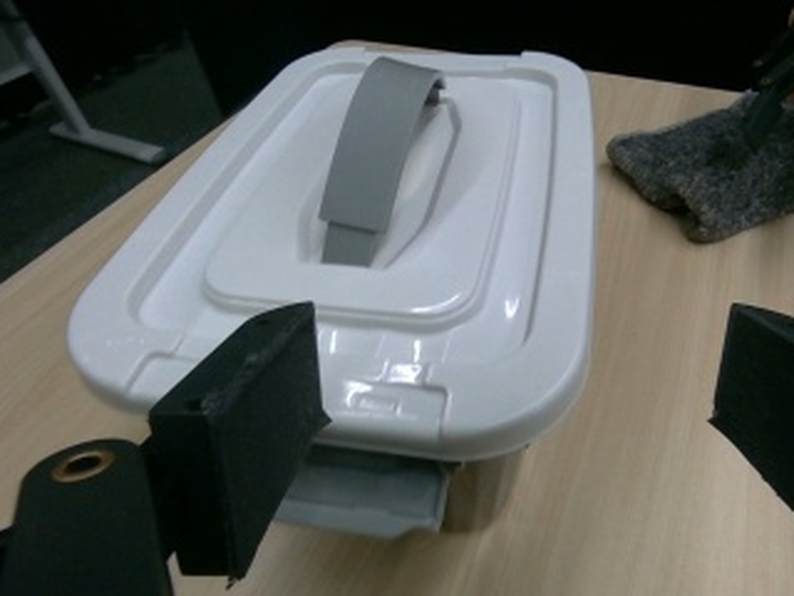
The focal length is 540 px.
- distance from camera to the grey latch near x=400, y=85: 7.9 in
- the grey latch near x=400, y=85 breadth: 1.0 in
